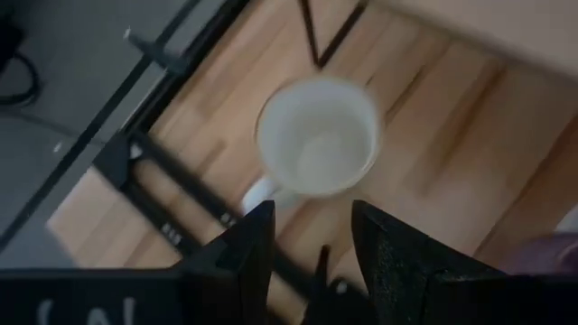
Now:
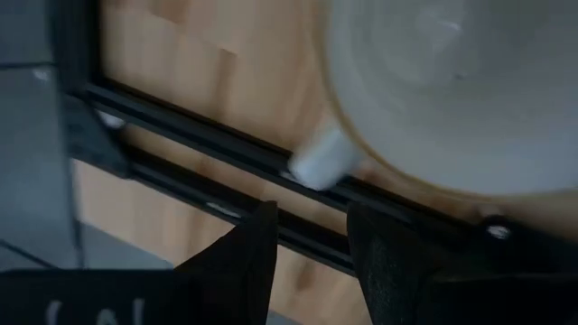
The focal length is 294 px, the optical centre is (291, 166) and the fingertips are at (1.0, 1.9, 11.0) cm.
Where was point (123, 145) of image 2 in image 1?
[130, 171]
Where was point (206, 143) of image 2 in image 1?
[184, 186]
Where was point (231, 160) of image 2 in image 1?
[196, 199]
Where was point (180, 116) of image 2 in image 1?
[177, 167]
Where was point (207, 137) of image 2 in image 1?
[188, 181]
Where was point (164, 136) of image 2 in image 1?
[161, 175]
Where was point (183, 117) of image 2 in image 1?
[179, 168]
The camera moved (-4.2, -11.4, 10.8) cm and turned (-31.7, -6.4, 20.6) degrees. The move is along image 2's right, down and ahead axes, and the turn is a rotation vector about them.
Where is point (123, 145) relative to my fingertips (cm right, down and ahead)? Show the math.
Match in image 1: (130, 171)
Lens distortion: small
Corrected for the turn = (130, 171) rotated by (31.7, 6.4, -20.6) degrees = (140, 58)
Disparity in y = 58 - 145 = -87 px
Pixels from centre = 58 - 166 = -108 px
Depth = (focal length · move down - pixels from centre · move ahead) / disparity = (294 · (-11.4) - (-108) · 10.8) / (-87) = (-3351.6 - (-1166.4)) / (-87) = -2185.2 / (-87) = 25.1 cm
Right of the camera ≈ -14.5 cm
Down from the camera ≈ -1.7 cm
From the fingertips = (right, down, depth) - fingertips = (-14.5, -1.7, 25.1) - (1.0, 1.9, 11.0) = (-15.5, -3.6, 14.1) cm
Between the fingers? no
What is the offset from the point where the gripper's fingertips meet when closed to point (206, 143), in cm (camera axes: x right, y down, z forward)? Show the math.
Match in image 1: (184, 186)
Lens distortion: small
Corrected for the turn = (184, 186) rotated by (31.7, 6.4, -20.6) degrees = (196, 52)
Disparity in y = 52 - 143 = -91 px
Pixels from centre = 52 - 166 = -114 px
Depth = (focal length · move down - pixels from centre · move ahead) / disparity = (294 · (-11.4) - (-114) · 10.8) / (-91) = (-3351.6 - (-1231.2)) / (-91) = -2120.4 / (-91) = 23.3 cm
Right of the camera = (x - centre x) · depth / focal length = (206 - 291) · 23.3 / 294 = -6.7 cm
Down from the camera = (y - centre y) · depth / focal length = (143 - 166) · 23.3 / 294 = -1.8 cm
From the fingertips = (right, down, depth) - fingertips = (-6.7, -1.8, 23.3) - (1.0, 1.9, 11.0) = (-7.7, -3.7, 12.3) cm
Between the fingers? no
